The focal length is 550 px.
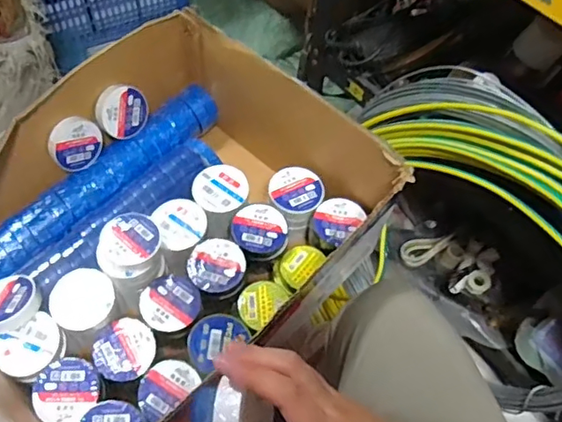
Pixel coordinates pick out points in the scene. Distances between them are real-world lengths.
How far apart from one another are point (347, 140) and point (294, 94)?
0.083 meters

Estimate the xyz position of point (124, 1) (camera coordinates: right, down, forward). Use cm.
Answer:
(-40.9, -54.8, 139.7)

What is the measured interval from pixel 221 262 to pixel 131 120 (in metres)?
0.228

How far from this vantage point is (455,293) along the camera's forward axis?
3.465 feet

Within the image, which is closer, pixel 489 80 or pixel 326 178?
pixel 326 178

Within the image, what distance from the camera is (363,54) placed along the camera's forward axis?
889 mm

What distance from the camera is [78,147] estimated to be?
661mm

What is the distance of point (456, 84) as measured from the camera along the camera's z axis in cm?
79.1

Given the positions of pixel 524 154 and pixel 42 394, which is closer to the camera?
pixel 42 394

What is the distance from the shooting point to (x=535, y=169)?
70.0 centimetres

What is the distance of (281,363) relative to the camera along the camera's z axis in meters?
0.338

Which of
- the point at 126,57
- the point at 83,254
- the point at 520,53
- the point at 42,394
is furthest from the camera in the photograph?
the point at 520,53

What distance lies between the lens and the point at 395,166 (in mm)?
590

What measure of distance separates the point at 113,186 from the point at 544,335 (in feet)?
2.338

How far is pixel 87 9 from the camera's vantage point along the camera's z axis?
136.8 centimetres

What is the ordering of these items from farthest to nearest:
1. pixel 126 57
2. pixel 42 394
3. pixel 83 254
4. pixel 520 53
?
pixel 520 53
pixel 126 57
pixel 83 254
pixel 42 394

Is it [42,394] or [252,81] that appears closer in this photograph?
[42,394]

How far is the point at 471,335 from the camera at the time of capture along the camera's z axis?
1055mm

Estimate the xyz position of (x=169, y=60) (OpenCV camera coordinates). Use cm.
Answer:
(-15.2, -20.4, 73.2)

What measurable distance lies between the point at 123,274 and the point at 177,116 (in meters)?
0.242

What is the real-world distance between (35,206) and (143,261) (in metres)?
0.171

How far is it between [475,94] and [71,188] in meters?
0.552

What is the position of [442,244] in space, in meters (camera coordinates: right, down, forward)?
(0.304, 0.063, 1.087)
